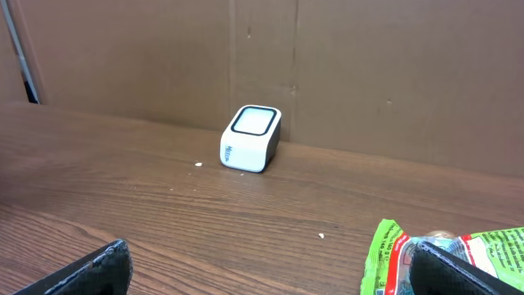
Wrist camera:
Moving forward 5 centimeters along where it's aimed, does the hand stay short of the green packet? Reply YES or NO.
YES
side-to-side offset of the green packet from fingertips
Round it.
right: 20 centimeters
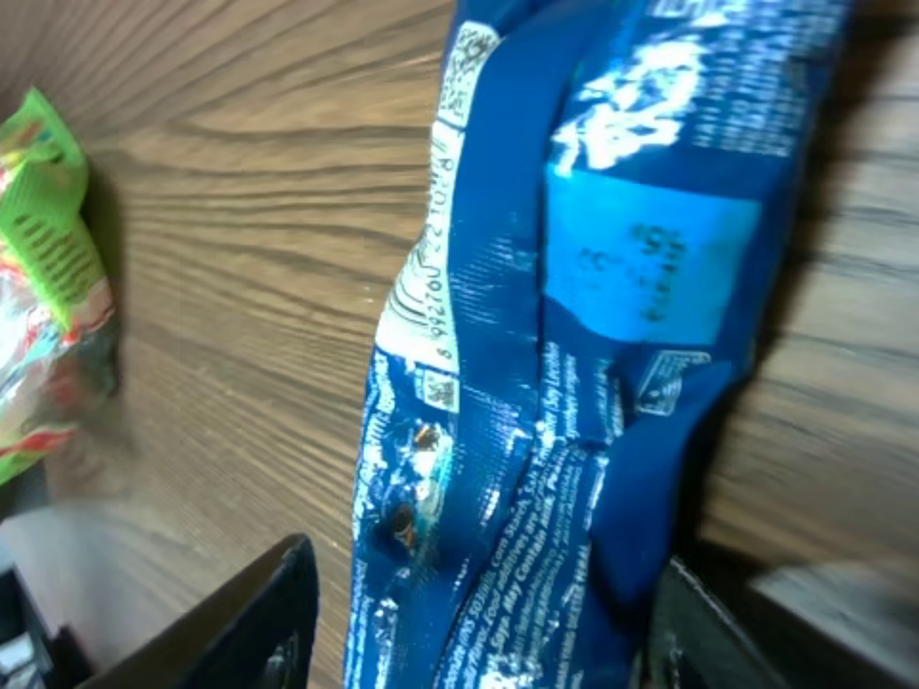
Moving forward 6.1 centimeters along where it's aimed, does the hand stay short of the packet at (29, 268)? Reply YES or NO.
YES
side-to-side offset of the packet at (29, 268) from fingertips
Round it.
left: 17 centimeters
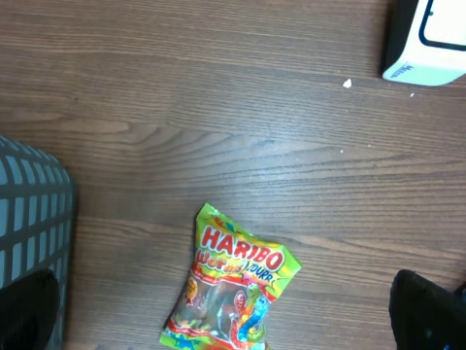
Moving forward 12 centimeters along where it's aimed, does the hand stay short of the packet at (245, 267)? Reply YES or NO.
YES
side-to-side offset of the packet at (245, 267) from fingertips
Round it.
right: 3 centimeters
